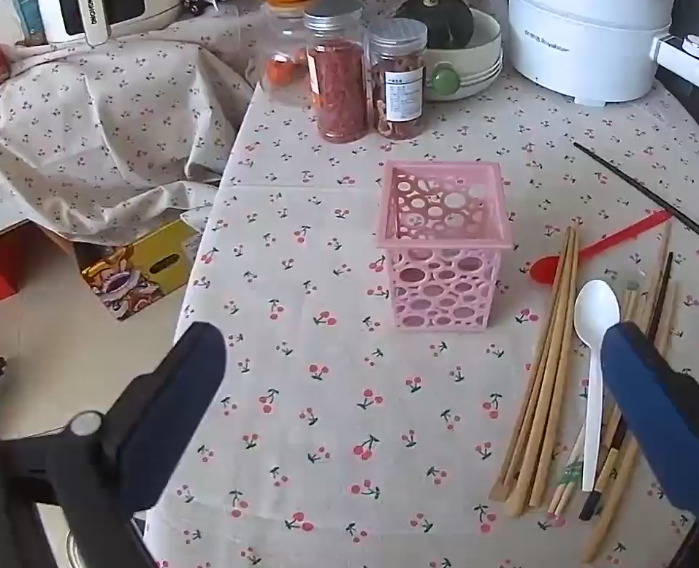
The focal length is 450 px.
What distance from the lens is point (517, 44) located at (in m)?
0.473

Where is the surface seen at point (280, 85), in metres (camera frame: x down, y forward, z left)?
(-0.235, 0.503, 0.090)

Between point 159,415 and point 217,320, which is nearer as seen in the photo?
point 159,415

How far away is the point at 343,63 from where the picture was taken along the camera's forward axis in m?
0.389

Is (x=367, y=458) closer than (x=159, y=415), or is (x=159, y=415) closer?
(x=159, y=415)

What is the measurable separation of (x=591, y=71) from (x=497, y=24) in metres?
0.134

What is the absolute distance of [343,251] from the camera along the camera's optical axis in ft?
1.235

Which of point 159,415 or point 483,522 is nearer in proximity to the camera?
point 159,415

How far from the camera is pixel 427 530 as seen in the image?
238 millimetres

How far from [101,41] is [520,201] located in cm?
54.4

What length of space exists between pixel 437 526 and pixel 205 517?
0.468 feet

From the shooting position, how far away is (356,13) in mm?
354

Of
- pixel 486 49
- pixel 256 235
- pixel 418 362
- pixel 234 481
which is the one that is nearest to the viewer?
pixel 234 481

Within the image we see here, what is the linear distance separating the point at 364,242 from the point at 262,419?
0.560 feet

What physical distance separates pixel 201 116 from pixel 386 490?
1.783 feet

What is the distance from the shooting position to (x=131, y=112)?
54.5cm

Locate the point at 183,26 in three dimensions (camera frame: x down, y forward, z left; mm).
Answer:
(-343, 524, 246)

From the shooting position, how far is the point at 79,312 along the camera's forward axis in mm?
762

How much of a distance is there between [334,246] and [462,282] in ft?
0.455

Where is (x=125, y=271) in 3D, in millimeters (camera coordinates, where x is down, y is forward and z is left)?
(-6, 674, 367)

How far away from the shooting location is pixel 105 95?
0.512 meters

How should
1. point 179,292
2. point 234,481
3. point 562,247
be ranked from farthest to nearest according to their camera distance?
point 179,292 > point 562,247 > point 234,481

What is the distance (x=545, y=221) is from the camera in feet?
1.219
